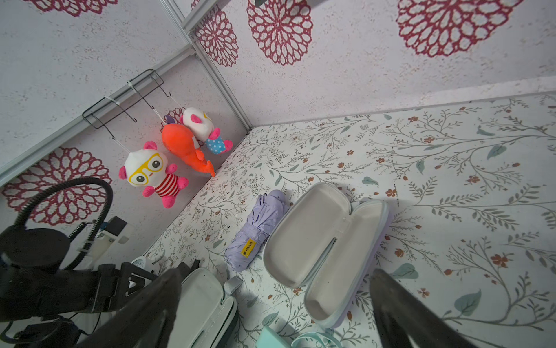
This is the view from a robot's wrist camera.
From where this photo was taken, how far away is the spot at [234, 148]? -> It's about 88 cm away.
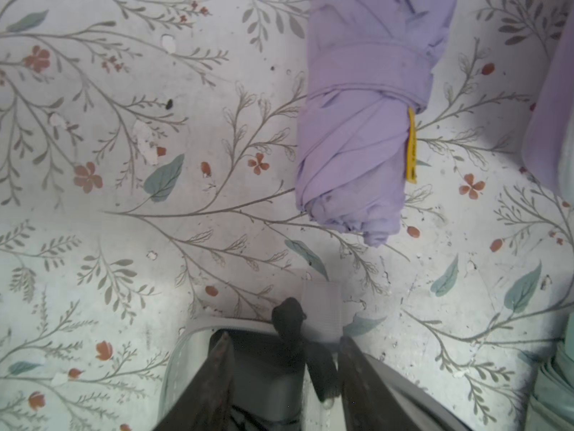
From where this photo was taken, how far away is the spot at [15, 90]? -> It's about 15 cm away.
